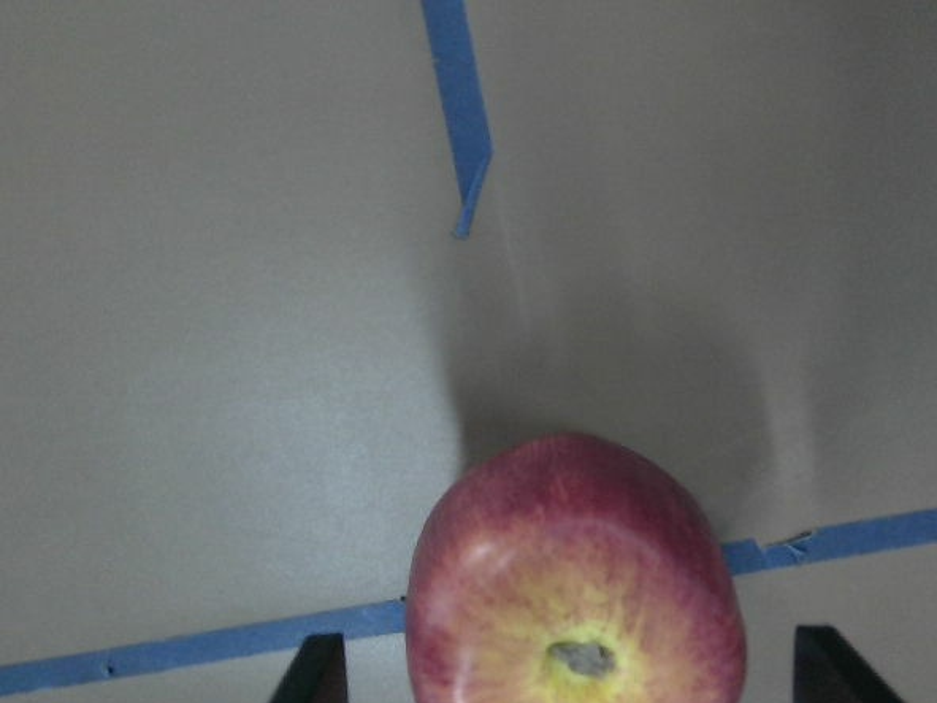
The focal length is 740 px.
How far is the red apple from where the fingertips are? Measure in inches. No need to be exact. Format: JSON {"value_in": 1}
